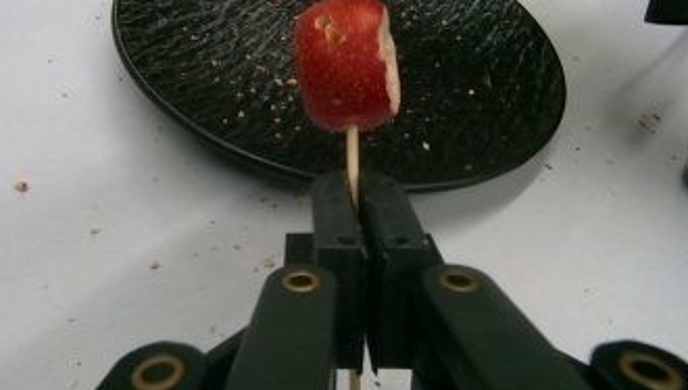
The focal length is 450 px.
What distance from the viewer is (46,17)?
202mm

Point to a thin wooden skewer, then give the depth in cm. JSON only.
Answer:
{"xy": [351, 153], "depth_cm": 9.9}

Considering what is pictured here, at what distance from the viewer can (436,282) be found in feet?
0.24

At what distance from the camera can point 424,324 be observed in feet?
0.24

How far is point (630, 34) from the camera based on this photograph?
0.31 m

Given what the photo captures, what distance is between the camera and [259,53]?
202 millimetres

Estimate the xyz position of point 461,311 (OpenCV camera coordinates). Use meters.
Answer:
(0.016, 0.016, 0.066)

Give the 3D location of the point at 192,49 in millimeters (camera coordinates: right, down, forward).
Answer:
(-65, -63, 188)

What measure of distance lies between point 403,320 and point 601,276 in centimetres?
13.2

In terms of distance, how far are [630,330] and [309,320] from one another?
5.91 inches

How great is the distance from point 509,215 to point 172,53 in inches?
6.00

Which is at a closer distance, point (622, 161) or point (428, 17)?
point (622, 161)

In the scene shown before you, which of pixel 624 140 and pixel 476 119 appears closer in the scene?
pixel 476 119

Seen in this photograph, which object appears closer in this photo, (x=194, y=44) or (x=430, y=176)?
(x=430, y=176)

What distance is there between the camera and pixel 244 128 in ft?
0.53

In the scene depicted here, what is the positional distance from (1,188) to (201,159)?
69 millimetres

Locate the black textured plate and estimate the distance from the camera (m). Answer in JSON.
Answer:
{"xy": [470, 90], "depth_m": 0.214}

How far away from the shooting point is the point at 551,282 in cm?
17.2

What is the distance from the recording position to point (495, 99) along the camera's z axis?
0.690ft
